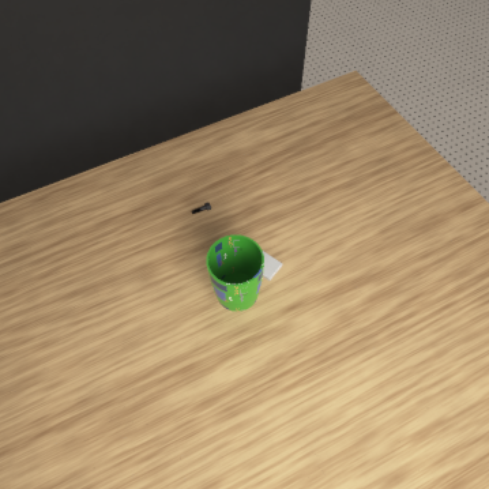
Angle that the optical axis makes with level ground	59°
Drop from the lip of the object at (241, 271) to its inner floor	9.5 cm
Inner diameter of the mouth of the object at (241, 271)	7.1 cm
